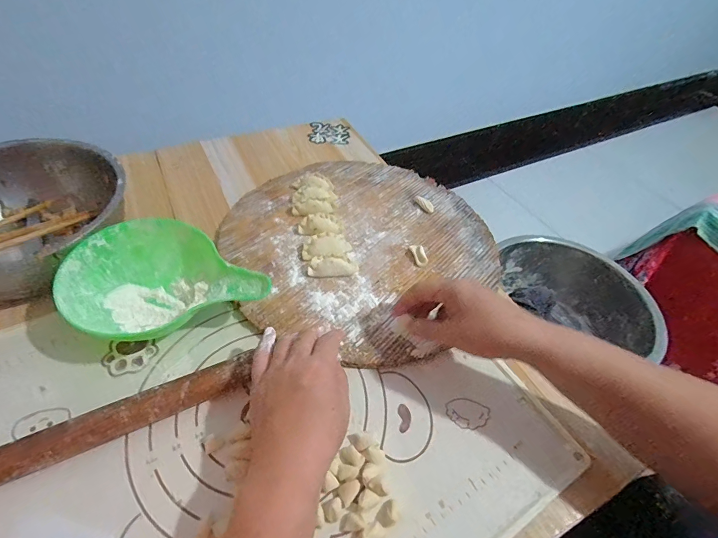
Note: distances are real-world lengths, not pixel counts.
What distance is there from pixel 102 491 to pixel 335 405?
203 millimetres

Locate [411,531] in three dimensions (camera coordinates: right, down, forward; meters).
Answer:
(0.042, 0.211, 0.300)

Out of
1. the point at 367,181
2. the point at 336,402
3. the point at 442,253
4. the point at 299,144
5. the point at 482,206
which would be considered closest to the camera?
the point at 336,402

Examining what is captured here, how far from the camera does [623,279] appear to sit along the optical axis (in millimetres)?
655

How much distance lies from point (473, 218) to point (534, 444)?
308 mm

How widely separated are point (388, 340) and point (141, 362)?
0.817ft

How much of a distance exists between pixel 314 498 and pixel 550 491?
0.699 feet

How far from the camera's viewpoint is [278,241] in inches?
18.96

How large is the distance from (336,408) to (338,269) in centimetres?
19.1

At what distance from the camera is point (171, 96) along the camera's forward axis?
3.180 ft

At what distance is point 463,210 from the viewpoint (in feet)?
1.832

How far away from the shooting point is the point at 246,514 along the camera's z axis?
24.4cm

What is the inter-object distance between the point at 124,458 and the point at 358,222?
0.361 meters

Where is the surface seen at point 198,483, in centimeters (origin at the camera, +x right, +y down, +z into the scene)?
(-13.2, 17.7, 30.9)

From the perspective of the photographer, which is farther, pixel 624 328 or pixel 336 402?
pixel 624 328

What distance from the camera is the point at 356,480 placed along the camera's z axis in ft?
1.029

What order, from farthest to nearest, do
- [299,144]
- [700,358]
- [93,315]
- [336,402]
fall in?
[700,358] > [299,144] > [93,315] > [336,402]

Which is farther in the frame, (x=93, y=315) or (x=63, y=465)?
(x=93, y=315)

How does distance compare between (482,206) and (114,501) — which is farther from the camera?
(482,206)

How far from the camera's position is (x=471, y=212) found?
556 mm

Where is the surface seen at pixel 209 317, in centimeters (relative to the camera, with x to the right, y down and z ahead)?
(-16.5, 5.4, 41.5)

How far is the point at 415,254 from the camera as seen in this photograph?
478mm

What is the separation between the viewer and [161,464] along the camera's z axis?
316 mm
